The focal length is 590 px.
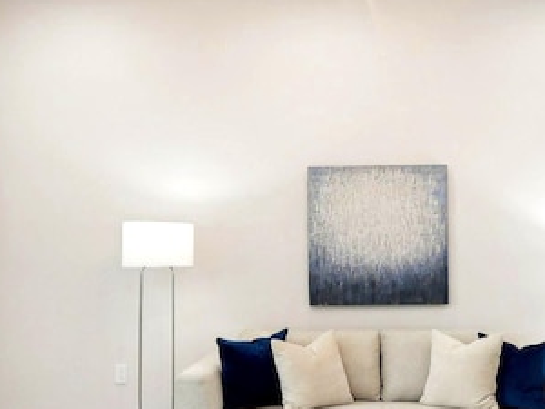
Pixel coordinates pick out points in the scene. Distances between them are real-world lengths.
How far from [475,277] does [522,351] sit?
0.72m

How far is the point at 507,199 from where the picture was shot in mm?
3710

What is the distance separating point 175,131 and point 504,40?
2222 mm

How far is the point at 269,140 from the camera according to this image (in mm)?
3957

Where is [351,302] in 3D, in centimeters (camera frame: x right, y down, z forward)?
(51, 63, 373)

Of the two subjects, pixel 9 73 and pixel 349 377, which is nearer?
pixel 349 377

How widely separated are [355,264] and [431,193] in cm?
67

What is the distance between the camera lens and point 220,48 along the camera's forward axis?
408 centimetres

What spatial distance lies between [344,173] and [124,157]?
1446 millimetres

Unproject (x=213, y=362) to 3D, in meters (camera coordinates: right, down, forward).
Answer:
(-0.33, 0.90, 3.34)

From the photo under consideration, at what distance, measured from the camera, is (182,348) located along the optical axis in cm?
390

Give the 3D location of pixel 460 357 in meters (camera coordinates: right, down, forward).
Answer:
(1.04, 0.84, 3.10)

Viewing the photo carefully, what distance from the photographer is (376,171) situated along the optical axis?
12.4 ft

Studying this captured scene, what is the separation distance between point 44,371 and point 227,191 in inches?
66.4

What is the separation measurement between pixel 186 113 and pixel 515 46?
2.18 metres

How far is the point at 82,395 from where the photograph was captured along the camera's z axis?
3.95 m

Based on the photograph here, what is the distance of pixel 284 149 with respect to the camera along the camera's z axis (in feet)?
12.9

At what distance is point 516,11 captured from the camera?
12.6ft

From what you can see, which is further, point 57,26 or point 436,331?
point 57,26

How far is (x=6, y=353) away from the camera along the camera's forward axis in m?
4.05
